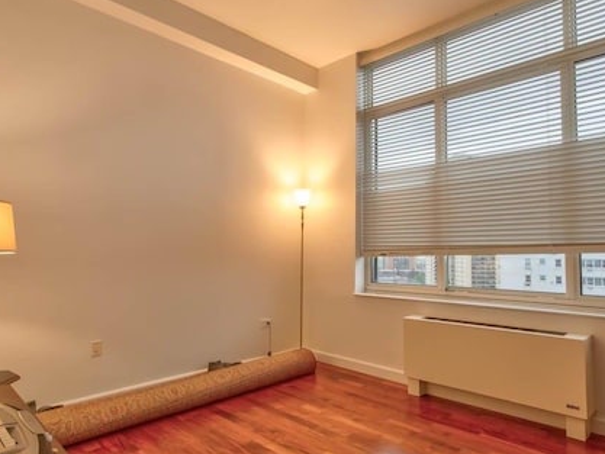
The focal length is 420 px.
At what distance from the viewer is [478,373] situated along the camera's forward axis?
3000mm

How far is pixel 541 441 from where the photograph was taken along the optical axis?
2531mm

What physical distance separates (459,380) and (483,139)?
194cm

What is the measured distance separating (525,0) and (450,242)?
6.53 feet

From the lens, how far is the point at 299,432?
277 cm

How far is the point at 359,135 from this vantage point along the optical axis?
168 inches

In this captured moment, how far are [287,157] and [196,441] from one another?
9.47 ft

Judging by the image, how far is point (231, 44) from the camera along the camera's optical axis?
3.85 m

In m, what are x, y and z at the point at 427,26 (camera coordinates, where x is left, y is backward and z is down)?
(-1.14, -3.72, -1.81)

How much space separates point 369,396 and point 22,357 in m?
2.51

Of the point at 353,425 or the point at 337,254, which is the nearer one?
the point at 353,425

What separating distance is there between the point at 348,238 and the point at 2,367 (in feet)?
9.46

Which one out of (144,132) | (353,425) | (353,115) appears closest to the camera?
(353,425)

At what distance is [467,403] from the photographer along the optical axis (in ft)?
10.4

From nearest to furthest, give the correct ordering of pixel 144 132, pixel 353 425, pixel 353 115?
1. pixel 353 425
2. pixel 144 132
3. pixel 353 115

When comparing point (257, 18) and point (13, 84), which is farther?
point (257, 18)

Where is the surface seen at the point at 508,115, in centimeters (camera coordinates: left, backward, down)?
(-165, -323, -89)

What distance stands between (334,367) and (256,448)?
177cm

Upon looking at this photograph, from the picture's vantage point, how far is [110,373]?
10.7ft

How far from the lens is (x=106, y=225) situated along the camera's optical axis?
10.7 ft

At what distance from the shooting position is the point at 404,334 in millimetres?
3512

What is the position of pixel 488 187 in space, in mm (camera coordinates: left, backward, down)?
(-1523, -3305, -318)

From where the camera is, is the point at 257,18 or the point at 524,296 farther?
the point at 257,18
